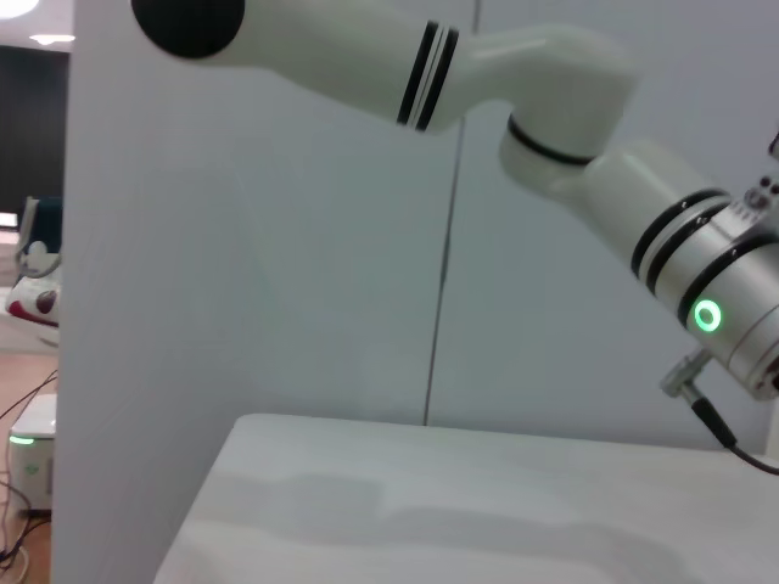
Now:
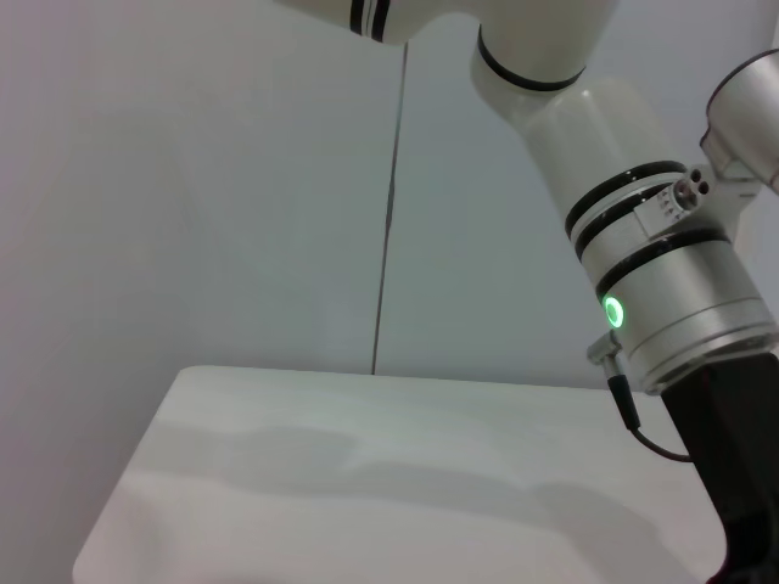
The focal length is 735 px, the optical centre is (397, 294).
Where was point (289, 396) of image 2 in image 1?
[341, 446]
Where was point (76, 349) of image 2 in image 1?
[139, 394]
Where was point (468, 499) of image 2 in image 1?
[519, 561]
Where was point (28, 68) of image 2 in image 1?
[105, 129]
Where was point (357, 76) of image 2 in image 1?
[414, 134]
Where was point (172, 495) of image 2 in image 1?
[227, 546]
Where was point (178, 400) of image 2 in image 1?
[235, 448]
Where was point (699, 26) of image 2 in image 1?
[757, 84]
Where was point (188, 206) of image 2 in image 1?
[249, 258]
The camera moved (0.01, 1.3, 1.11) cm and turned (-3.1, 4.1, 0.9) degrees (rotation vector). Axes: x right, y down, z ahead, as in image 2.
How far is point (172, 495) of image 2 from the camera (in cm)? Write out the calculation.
Same point in image 1: (227, 546)
Lens distortion: small
With the camera's turn undone = (227, 546) rotated by (3.1, -4.1, -0.9) degrees = (178, 510)
Disparity in y = 510 - 495 = 15 px
Pixels from centre = 510 - 294 = 216 px
Depth = (focal length · move down - pixels from centre · move ahead) / disparity = (735 · 1.3 - 216 · 1.11) / 15 = (955.5 - 239.76) / 15 = 715.74 / 15 = 47.7 cm
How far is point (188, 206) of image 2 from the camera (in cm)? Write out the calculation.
Same point in image 1: (249, 258)
Lens distortion: small
With the camera's turn undone = (249, 258) rotated by (3.1, -4.1, -0.9) degrees = (192, 220)
Disparity in y = 220 - 206 = 14 px
Pixels from centre = 220 - 294 = -74 px
Depth = (focal length · move down - pixels from centre · move ahead) / disparity = (735 · 1.3 - (-74) · 1.11) / 14 = (955.5 - (-82.14)) / 14 = 1037.64 / 14 = 74.1 cm
